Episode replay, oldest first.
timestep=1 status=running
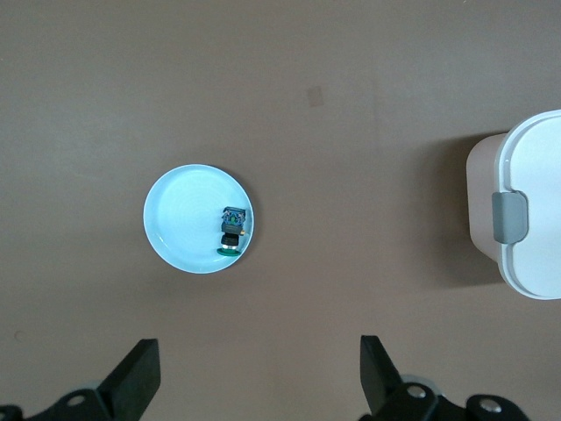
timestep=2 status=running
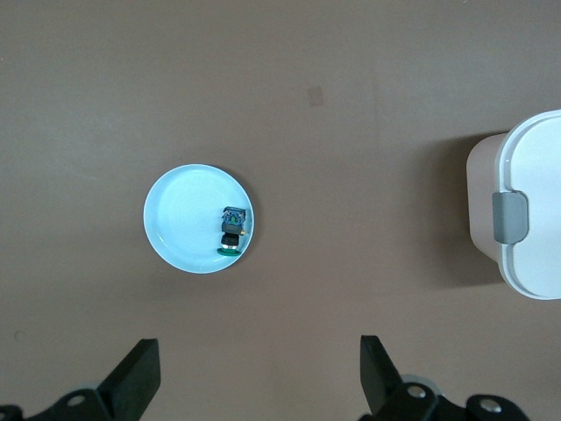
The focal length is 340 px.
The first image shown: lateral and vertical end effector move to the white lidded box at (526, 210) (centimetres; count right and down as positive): (30.3, -4.5)
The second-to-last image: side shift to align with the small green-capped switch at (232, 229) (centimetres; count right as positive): -7.2
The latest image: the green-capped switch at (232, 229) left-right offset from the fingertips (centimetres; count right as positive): -7.2
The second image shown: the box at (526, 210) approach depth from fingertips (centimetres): 24.8
